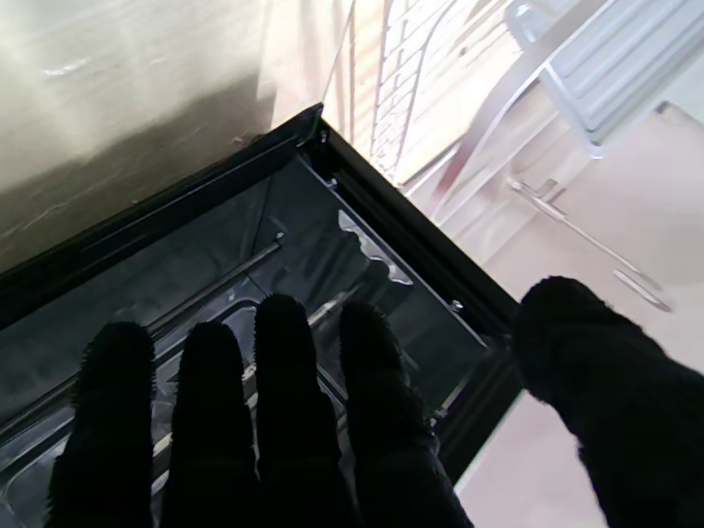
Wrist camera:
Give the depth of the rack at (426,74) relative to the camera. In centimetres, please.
Close to 38.9 centimetres.
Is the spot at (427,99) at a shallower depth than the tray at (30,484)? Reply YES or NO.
NO
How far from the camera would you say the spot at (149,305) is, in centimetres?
Around 29.5 centimetres.
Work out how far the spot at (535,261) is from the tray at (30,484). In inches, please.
They're about 24.5 inches apart.
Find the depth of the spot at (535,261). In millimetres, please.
Approximately 662 millimetres.
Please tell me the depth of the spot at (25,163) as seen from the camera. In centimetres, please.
Estimated at 16.3 centimetres.
